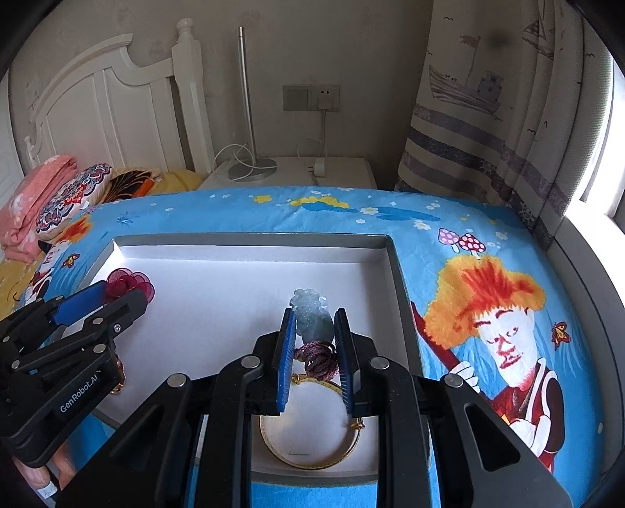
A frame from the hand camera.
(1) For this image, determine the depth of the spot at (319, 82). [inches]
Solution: 23.3 in
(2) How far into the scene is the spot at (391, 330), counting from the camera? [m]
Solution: 0.158 m
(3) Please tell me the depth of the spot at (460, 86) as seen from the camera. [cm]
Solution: 31.1 cm
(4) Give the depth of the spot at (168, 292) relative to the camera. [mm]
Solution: 188 mm
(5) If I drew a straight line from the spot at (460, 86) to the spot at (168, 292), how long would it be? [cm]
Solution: 56.5 cm
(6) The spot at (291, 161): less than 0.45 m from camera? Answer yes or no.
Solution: no
